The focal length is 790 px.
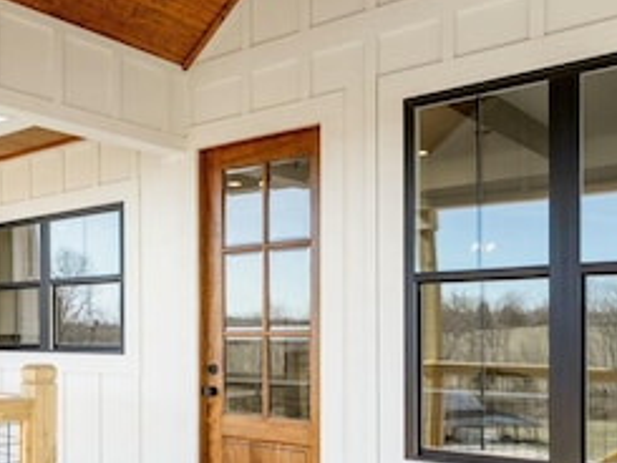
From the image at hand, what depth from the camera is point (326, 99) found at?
433 centimetres

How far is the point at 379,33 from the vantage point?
4.16 m

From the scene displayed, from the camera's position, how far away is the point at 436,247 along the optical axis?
3950 mm

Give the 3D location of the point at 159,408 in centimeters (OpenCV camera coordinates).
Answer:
(-97, 114, 496)

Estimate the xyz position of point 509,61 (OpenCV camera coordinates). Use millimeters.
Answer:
(893, -774, 3763)

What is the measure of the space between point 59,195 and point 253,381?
89.1 inches

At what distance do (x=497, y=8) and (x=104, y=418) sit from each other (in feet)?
11.8

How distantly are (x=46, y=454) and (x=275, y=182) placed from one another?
6.48ft

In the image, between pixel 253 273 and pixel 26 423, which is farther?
pixel 253 273

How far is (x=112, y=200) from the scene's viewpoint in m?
5.39

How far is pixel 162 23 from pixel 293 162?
1137mm

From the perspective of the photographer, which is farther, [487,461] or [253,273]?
[253,273]

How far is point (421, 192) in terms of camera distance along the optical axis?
402 cm

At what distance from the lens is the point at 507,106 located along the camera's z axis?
381 cm

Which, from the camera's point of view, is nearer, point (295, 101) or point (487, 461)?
point (487, 461)

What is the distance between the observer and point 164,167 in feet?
16.5

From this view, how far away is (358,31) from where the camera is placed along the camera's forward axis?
13.9ft

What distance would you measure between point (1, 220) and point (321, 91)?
3.27 metres

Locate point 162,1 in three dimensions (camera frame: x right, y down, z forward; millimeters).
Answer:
(-852, -1323, 4464)

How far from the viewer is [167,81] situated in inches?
190

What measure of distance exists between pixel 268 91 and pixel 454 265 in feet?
4.95
